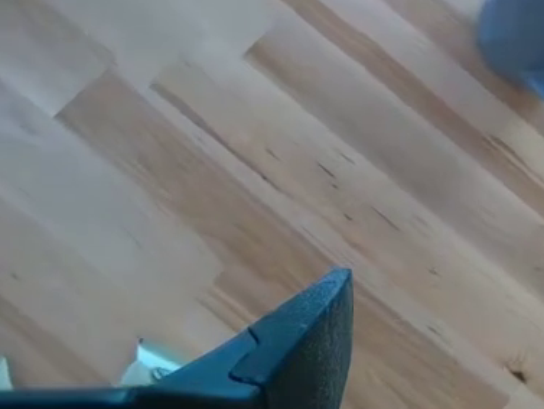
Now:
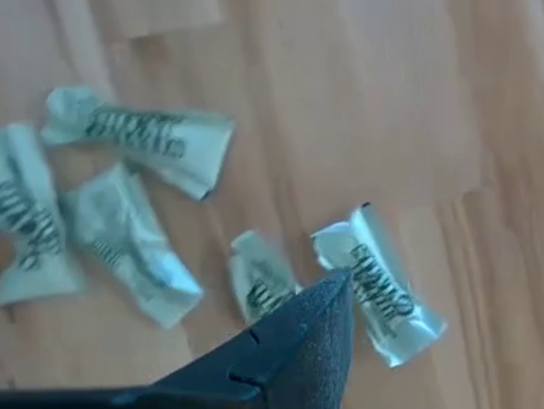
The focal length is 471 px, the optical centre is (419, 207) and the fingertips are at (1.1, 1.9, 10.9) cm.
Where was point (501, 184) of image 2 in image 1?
[237, 254]
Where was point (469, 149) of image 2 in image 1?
[196, 247]
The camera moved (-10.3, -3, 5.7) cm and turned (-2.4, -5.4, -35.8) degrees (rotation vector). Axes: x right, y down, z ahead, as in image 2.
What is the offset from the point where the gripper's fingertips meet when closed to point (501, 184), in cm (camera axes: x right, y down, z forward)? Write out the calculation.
In image 1: (237, 254)
Lens distortion: small
With the camera's turn undone = (237, 254) rotated by (2.4, 5.4, 35.8) degrees = (296, 136)
Shift in x = 296 - 501 = -205 px
Pixels from centre = 296 - 419 = -123 px
Depth = (focal length · move right - pixels from centre · move ahead) / shift = (471 · (-10.3) - (-123) · 5.7) / (-205) = (-4851.3 - (-701.1)) / (-205) = -4150.2 / (-205) = 20.2 cm
Right of the camera = (x - centre x) · depth / focal length = (501 - 419) · 20.2 / 471 = 3.5 cm
Down from the camera = (y - centre y) · depth / focal length = (184 - 207) · 20.2 / 471 = -1.0 cm
Offset = (right, down, depth) - fingertips = (3.5, -1.0, 20.2) - (1.1, 1.9, 10.9) = (2.4, -2.9, 9.3) cm
Is that point where the fingertips would close? no
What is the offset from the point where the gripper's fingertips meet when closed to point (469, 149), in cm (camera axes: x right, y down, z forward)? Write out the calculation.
In image 1: (196, 247)
Lens distortion: small
With the camera's turn undone = (196, 247) rotated by (2.4, 5.4, 35.8) degrees = (269, 107)
Shift in x = 269 - 469 = -200 px
Pixels from centre = 269 - 419 = -150 px
Depth = (focal length · move right - pixels from centre · move ahead) / shift = (471 · (-10.3) - (-150) · 5.7) / (-200) = (-4851.3 - (-855)) / (-200) = -3996.3 / (-200) = 20.0 cm
Right of the camera = (x - centre x) · depth / focal length = (469 - 419) · 20.0 / 471 = 2.1 cm
Down from the camera = (y - centre y) · depth / focal length = (149 - 207) · 20.0 / 471 = -2.5 cm
Offset = (right, down, depth) - fingertips = (2.1, -2.5, 20.0) - (1.1, 1.9, 10.9) = (1.0, -4.4, 9.1) cm
Is that point where the fingertips would close? no
